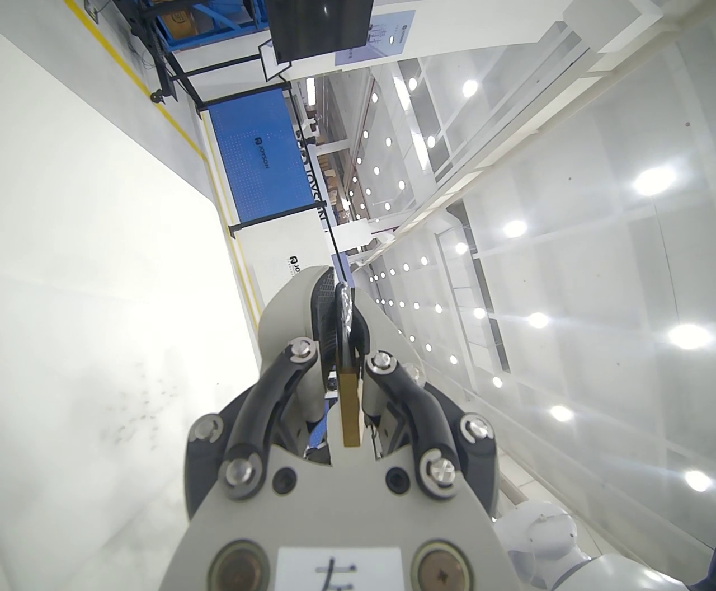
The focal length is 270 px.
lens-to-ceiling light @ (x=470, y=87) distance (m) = 3.950
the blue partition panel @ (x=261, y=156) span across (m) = 0.873
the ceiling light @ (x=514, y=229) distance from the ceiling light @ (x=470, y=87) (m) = 2.292
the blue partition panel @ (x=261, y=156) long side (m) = 1.408
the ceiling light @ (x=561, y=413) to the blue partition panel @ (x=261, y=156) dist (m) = 5.740
